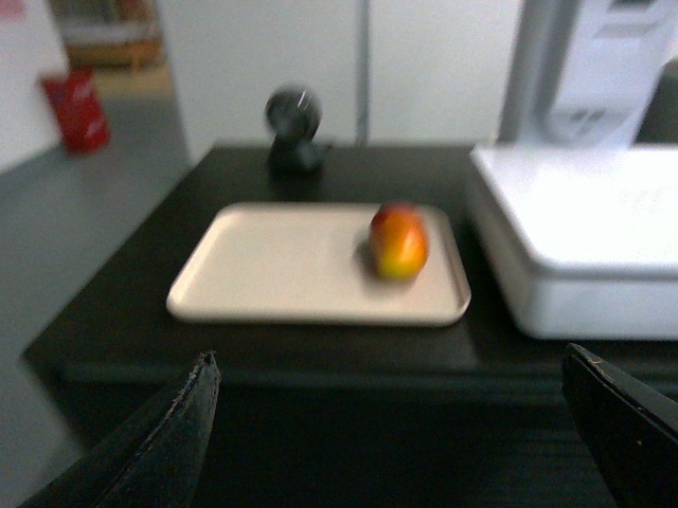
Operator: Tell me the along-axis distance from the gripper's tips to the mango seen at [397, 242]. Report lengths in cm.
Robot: 31.2 centimeters
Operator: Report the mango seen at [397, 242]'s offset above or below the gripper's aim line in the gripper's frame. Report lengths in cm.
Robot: 13.4 centimeters down
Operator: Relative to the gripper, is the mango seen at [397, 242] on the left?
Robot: No
